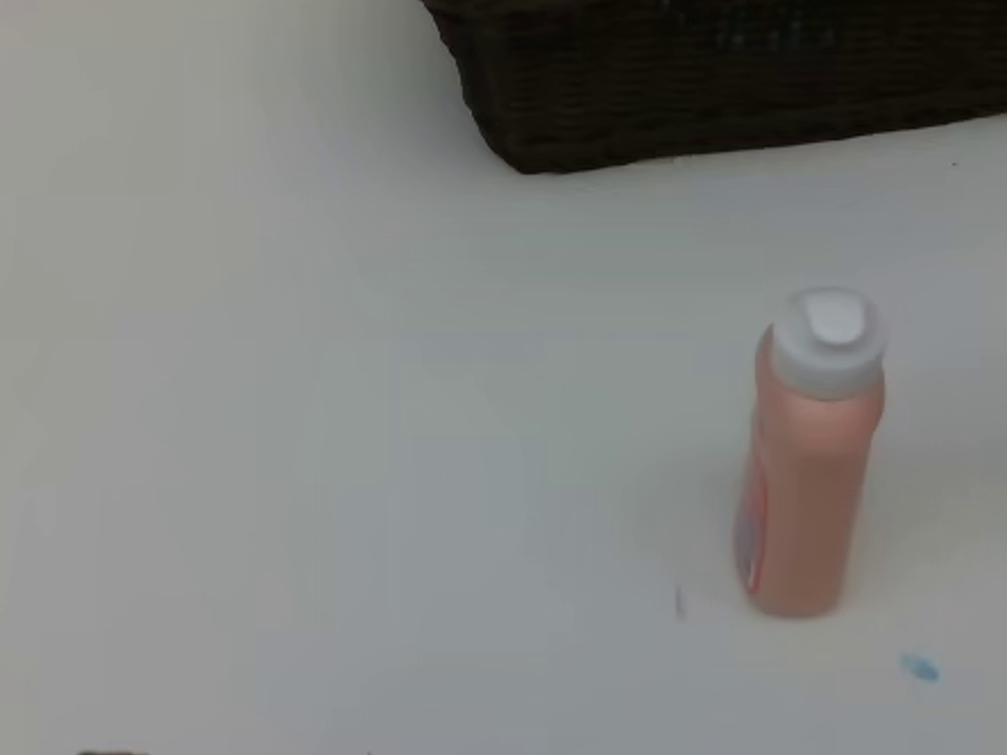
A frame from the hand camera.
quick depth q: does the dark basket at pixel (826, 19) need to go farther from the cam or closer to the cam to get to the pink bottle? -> Closer.
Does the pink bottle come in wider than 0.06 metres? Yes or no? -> No.
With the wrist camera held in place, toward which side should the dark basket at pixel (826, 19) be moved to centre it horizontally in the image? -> Left.
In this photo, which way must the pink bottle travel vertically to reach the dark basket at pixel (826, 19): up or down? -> Up.
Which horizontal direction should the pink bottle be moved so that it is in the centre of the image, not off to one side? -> Left.
